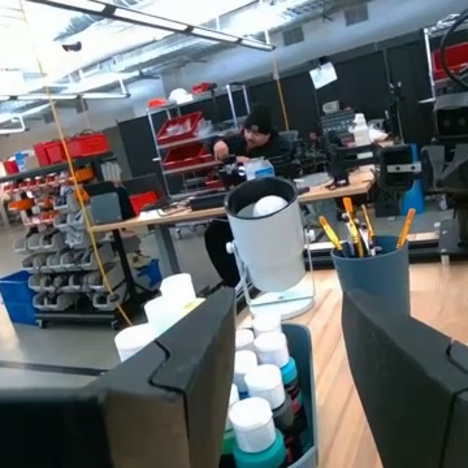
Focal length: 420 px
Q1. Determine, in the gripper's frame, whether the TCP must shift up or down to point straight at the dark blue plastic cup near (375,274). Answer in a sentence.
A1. In the gripper's own frame, the vertical direction toward the dark blue plastic cup near (375,274) is down.

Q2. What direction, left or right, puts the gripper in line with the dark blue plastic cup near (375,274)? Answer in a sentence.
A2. For the dark blue plastic cup near (375,274), it's right.

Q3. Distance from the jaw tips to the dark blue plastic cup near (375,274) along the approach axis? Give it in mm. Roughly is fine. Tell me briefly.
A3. 308 mm along the approach axis.

